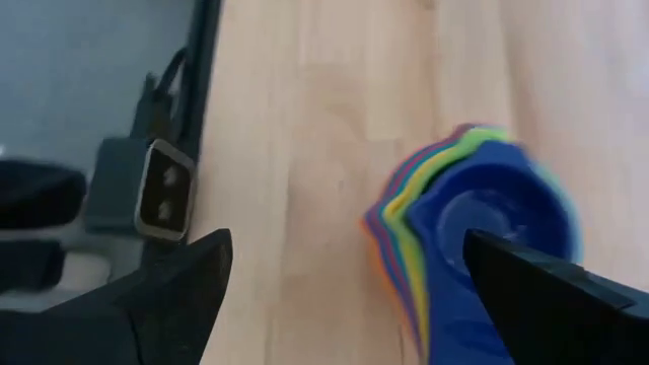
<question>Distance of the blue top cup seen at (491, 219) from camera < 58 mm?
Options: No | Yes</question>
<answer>No</answer>
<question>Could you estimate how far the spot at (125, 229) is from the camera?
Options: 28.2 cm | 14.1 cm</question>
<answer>14.1 cm</answer>
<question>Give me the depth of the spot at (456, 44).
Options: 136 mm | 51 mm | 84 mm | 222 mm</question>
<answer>222 mm</answer>
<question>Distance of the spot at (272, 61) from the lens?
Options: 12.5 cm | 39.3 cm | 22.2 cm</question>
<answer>22.2 cm</answer>
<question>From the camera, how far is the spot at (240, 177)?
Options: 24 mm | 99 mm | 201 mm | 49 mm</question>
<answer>201 mm</answer>
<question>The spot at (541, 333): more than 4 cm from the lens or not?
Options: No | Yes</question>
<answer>Yes</answer>
